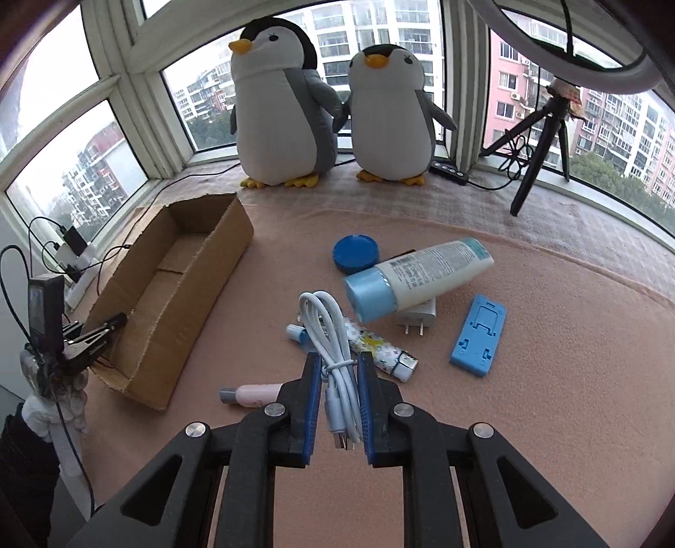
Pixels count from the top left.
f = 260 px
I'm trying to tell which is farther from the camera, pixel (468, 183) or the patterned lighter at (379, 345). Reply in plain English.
The farther one is pixel (468, 183).

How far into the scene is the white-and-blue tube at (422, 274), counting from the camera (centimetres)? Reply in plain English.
20.1 centimetres.

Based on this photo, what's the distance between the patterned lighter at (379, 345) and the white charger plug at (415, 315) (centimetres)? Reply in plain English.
~4.0 centimetres

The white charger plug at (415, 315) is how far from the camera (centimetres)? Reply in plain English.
Its depth is about 21.7 centimetres.

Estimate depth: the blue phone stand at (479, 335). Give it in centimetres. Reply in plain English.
The camera is 20.8 centimetres from the blue phone stand at (479, 335).

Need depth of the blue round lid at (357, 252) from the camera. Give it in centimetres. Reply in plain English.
Close to 27.6 centimetres.

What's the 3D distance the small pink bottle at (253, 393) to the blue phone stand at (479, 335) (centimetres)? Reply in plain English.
I'd say 20.3 centimetres.

